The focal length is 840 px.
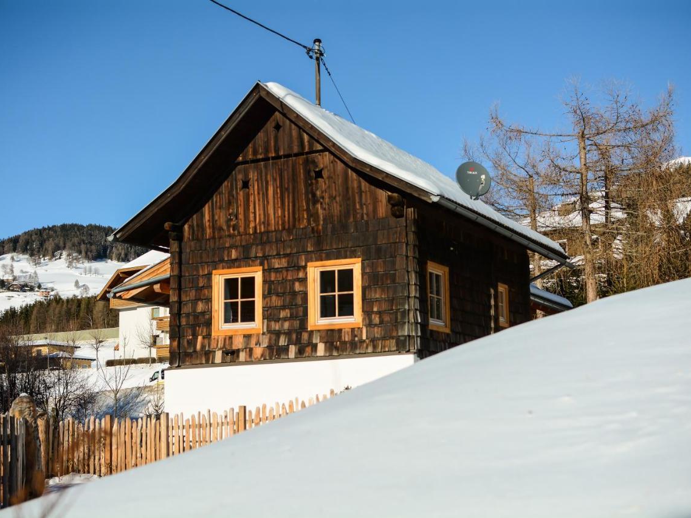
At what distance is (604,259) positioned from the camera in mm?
27376

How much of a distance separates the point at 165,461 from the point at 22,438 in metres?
6.75

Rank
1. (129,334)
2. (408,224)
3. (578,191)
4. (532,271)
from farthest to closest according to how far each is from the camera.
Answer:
(129,334) > (532,271) > (578,191) > (408,224)

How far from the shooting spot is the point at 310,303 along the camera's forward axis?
14787 mm

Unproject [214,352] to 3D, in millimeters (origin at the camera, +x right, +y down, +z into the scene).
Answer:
(-2399, 1718, 15377)

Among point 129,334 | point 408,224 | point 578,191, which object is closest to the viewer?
point 408,224

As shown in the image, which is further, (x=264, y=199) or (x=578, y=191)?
(x=578, y=191)

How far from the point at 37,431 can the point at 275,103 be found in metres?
6.88

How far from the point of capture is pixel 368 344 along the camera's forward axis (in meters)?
14.3

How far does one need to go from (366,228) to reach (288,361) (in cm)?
270

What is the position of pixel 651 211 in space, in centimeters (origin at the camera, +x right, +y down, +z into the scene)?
(973, -151, 2689)

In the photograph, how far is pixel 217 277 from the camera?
1570 centimetres

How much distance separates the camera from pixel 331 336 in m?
14.6

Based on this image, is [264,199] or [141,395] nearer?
[264,199]

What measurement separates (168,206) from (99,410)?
1709 centimetres

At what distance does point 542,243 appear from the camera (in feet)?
61.7

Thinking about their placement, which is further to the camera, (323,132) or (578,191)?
(578,191)

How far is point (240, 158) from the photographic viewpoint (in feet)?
52.1

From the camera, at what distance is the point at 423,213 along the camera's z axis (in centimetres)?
1495

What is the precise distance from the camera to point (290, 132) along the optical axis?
1551 cm

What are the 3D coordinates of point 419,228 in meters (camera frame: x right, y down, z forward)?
(1.28, -0.54, 14.63)

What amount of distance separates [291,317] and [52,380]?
18.0 m

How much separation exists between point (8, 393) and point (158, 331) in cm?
2441
